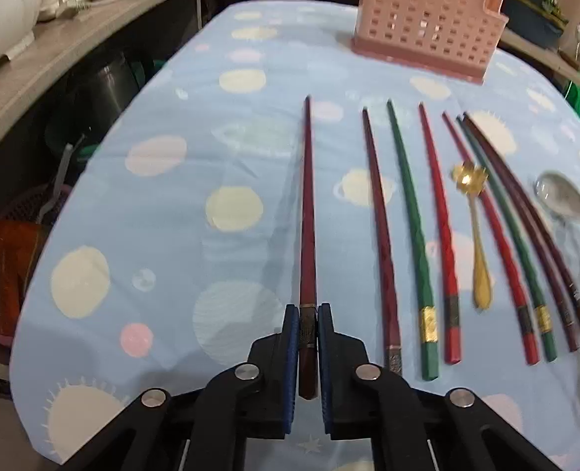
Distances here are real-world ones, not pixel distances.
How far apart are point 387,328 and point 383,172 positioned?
11.2 centimetres

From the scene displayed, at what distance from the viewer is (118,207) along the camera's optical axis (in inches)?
7.14

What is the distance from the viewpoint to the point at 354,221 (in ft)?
0.60

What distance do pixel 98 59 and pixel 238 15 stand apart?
0.26 meters

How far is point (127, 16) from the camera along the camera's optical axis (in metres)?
0.26

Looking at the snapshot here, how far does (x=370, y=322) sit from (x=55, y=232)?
0.21 meters

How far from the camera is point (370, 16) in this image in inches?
10.79

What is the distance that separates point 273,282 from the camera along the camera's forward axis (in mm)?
160

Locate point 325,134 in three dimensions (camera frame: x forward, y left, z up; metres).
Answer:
(0.226, -0.026, 0.078)

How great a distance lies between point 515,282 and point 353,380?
0.15 m

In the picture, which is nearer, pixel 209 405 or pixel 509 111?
pixel 209 405

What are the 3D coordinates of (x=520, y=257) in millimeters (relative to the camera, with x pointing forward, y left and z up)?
(173, -165, -16)

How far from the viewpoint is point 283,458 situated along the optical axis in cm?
11.3

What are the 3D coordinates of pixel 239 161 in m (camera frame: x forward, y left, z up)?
(0.206, 0.035, 0.051)

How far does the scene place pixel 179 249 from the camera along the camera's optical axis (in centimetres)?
16.8

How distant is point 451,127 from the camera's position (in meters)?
0.24

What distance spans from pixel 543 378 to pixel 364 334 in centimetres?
13.0

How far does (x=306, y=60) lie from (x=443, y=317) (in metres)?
0.29

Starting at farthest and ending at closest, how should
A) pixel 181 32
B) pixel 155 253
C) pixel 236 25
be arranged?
pixel 181 32, pixel 236 25, pixel 155 253

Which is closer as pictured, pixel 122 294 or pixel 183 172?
pixel 122 294

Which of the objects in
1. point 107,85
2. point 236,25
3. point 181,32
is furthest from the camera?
point 181,32

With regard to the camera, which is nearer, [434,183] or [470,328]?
[470,328]

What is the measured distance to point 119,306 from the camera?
147 mm
